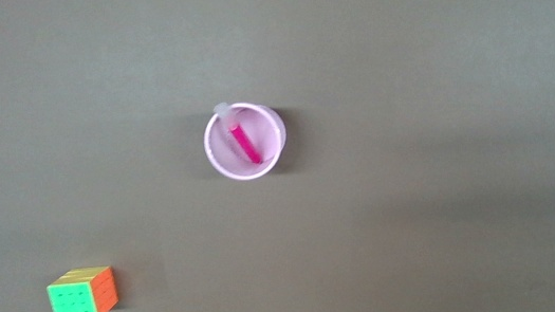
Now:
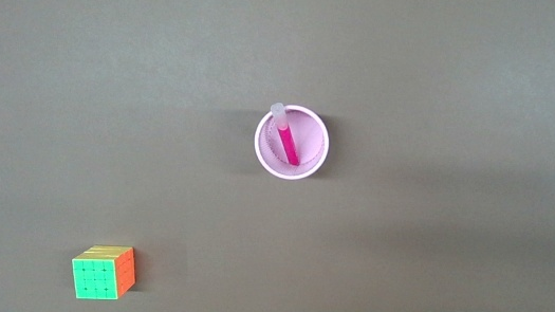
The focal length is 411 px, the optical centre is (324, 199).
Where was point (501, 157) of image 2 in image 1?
[471, 127]
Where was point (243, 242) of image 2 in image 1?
[218, 248]
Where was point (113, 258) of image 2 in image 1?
[88, 280]
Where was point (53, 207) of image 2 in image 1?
[24, 236]
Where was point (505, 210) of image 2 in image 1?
[483, 182]
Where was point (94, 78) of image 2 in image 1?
[43, 101]
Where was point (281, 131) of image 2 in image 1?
[233, 131]
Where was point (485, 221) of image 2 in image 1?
[464, 196]
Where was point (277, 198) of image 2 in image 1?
[245, 199]
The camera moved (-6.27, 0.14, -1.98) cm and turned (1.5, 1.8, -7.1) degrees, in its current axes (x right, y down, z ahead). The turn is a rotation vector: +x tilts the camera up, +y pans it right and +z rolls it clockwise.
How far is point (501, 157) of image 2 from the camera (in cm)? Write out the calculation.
Same point in image 1: (471, 127)
Lens distortion: small
Corrected for the turn = (471, 127) rotated by (-1.5, -1.8, 7.1) degrees = (463, 156)
Disparity in x = 463 − 501 = -38 px
Pixels from centre = 463 − 324 = 139 px
Depth = (focal length × move right − pixels from centre × move ahead) / disparity = (411 × (-6.27) − 139 × (-1.98)) / (-38) = (-2576.97 − (-275.22)) / (-38) = -2301.75 / (-38) = 60.6 cm
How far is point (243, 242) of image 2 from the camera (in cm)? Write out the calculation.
Same point in image 1: (218, 248)
Lens distortion: small
Corrected for the turn = (218, 248) rotated by (-1.5, -1.8, 7.1) degrees = (198, 245)
Disparity in x = 198 − 243 = -45 px
Pixels from centre = 198 − 324 = -126 px
Depth = (focal length × move right − pixels from centre × move ahead) / disparity = (411 × (-6.27) − (-126) × (-1.98)) / (-45) = (-2576.97 − 249.48) / (-45) = -2826.45 / (-45) = 62.8 cm
